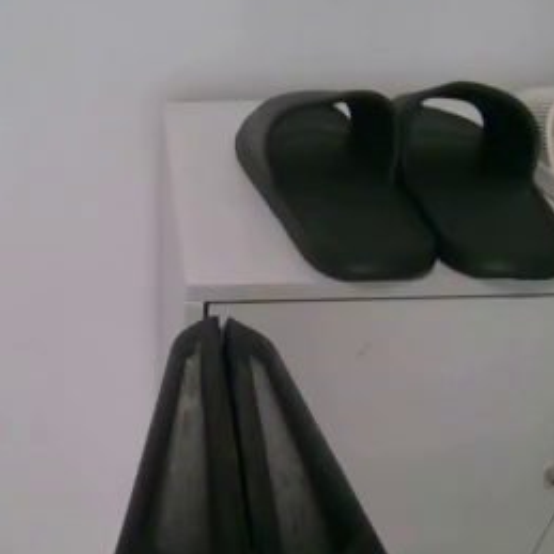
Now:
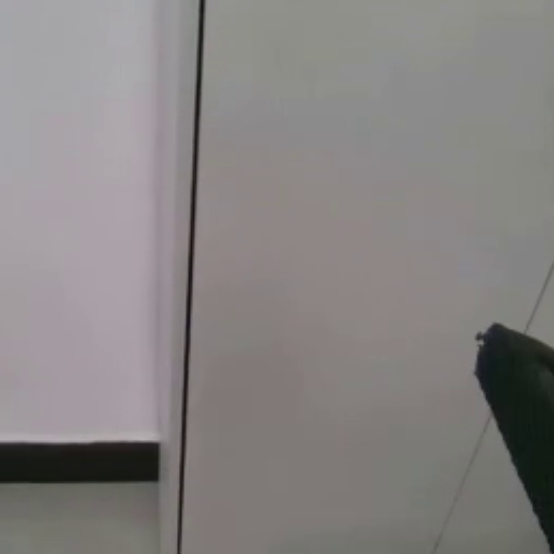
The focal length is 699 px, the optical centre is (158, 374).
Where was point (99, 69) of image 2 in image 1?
[104, 321]
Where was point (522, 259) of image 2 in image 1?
out of view
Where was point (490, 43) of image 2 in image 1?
[458, 455]
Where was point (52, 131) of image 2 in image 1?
[60, 368]
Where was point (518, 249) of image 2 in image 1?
out of view
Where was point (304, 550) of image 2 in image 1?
out of view
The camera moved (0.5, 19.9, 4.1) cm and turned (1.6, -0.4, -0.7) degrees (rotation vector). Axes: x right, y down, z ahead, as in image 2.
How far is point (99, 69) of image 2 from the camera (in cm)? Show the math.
In image 1: (104, 321)
Lens distortion: small
Corrected for the turn = (104, 321) rotated by (-1.6, 0.4, 0.7) degrees = (110, 340)
Parallax in y = 340 − 69 = 271 px
Pixels from centre = 340 − 374 = -34 px
Depth = (focal length × move down − pixels from centre × move ahead) / parallax = (699 × 19.9 − (-34) × 4.1) / 271 = (13910.1 − (-139.4)) / 271 = 14049.5 / 271 = 51.8 cm
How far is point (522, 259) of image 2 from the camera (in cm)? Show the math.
In image 1: out of view, so can't triangulate
Depth ≈ 37.5 cm
